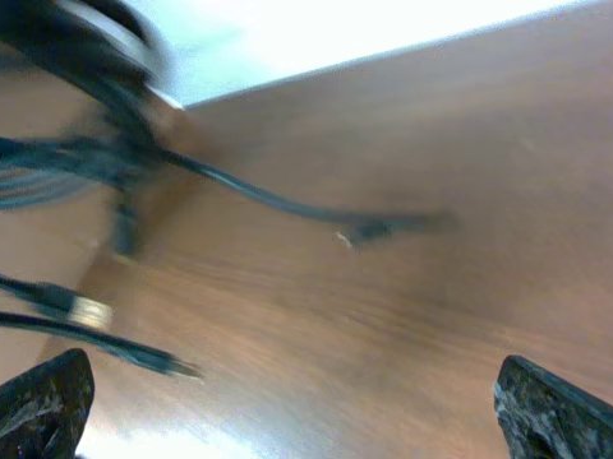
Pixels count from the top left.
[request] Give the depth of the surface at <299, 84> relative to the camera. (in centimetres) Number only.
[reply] 76.1
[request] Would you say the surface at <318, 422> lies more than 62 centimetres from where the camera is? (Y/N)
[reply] N.
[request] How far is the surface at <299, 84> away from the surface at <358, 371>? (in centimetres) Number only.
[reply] 53.9
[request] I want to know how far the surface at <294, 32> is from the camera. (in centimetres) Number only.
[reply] 68.1
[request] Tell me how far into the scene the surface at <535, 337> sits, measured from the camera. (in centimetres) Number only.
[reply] 33.2
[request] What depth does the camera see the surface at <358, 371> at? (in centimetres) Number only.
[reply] 41.4
